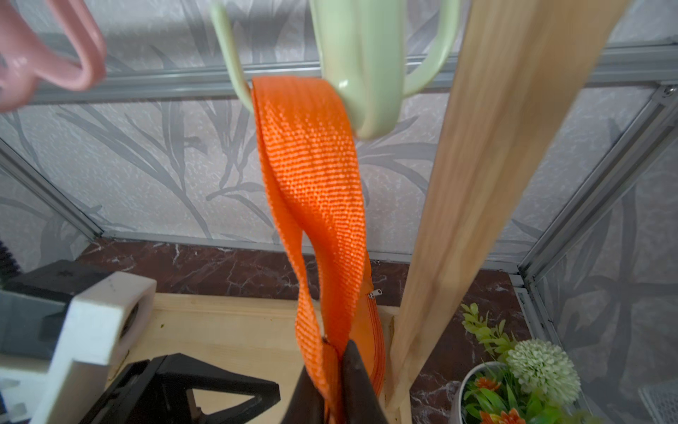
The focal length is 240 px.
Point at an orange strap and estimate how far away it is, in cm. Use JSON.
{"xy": [307, 147], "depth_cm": 6.7}
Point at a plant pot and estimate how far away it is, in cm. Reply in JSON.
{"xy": [455, 407], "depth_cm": 29.7}
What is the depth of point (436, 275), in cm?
12.0
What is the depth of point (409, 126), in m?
0.386
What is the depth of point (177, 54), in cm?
36.6
